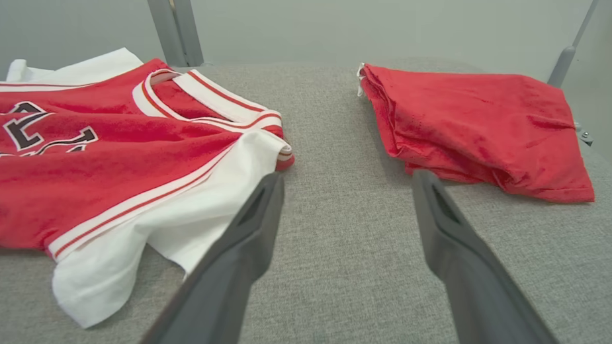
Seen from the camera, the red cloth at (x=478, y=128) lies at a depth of 9.1 inches.
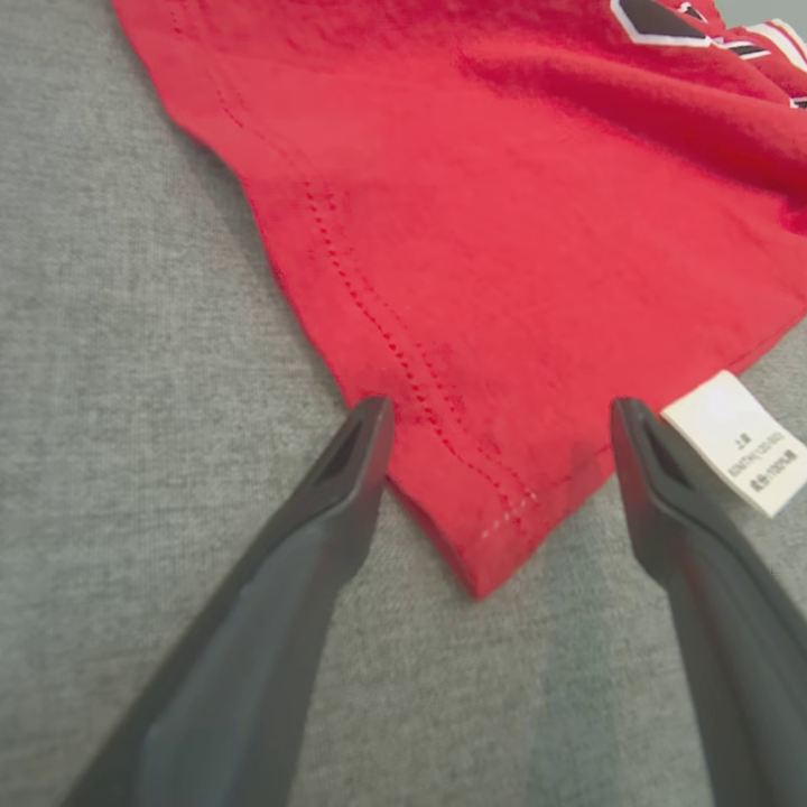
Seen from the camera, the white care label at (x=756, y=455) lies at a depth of 4.7 inches.
